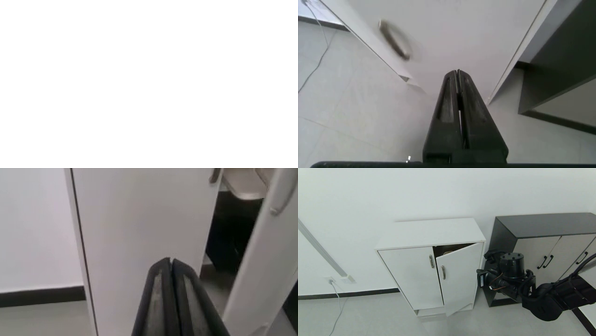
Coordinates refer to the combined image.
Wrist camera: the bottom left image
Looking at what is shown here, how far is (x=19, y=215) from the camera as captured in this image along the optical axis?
0.94 metres

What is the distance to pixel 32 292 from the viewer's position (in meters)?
1.15

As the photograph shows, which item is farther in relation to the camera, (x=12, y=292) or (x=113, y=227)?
(x=12, y=292)

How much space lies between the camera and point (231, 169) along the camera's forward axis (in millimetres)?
724

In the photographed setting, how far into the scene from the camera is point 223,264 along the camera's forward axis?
852mm

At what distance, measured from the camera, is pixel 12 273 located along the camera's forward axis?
108.8 centimetres

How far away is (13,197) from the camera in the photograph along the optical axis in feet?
2.96

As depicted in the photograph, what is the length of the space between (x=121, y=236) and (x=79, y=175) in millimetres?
158

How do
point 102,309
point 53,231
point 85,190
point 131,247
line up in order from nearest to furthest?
point 85,190 < point 131,247 < point 102,309 < point 53,231

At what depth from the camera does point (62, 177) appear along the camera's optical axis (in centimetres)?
87.6

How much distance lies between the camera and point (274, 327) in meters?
1.19

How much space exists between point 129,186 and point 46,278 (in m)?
0.68

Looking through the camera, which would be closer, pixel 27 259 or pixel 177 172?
pixel 177 172

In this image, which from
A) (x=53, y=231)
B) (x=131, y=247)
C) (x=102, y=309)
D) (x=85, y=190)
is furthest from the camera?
(x=53, y=231)

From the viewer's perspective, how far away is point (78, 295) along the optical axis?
1.20 m

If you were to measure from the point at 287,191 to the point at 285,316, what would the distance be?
77.6cm

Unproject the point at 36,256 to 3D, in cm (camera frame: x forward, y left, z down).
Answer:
(105.1, 37.6, 1.5)

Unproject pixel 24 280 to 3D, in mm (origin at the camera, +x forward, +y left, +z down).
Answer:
(1118, 445, 102)

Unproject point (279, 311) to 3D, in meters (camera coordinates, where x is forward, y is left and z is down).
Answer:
(1.242, -0.519, 0.236)

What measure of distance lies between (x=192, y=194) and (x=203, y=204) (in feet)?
0.12

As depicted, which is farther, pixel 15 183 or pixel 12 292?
pixel 12 292

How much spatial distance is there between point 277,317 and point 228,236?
50.6cm

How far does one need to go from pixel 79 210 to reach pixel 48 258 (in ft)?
1.75
